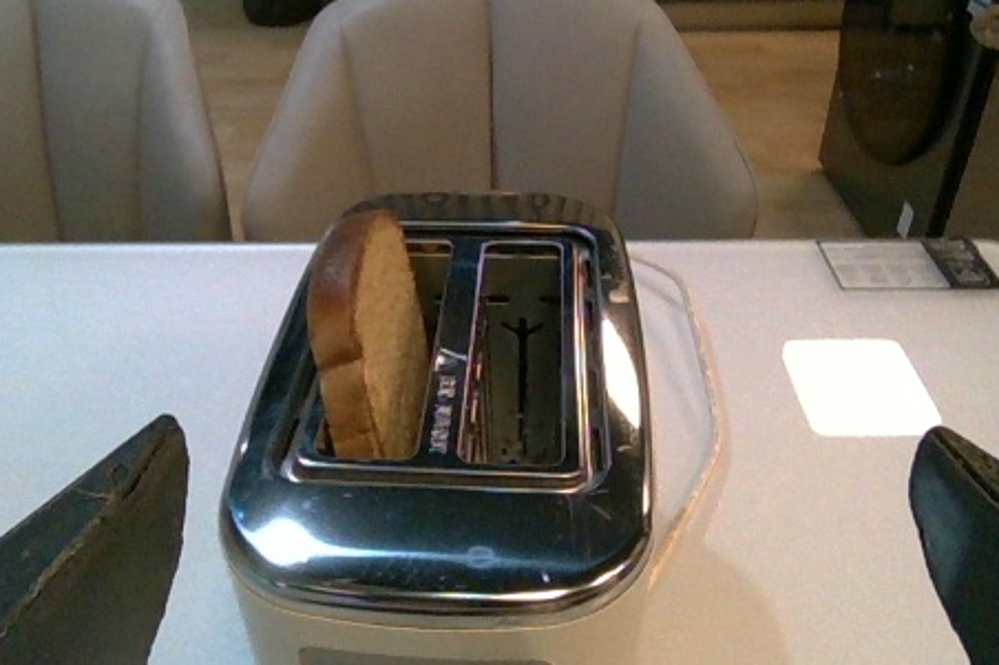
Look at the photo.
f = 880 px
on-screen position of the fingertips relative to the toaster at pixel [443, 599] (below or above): above
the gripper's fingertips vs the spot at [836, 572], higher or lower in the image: higher
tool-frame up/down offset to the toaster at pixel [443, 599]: 154 millimetres down
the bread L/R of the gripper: left
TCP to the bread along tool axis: 205 millimetres
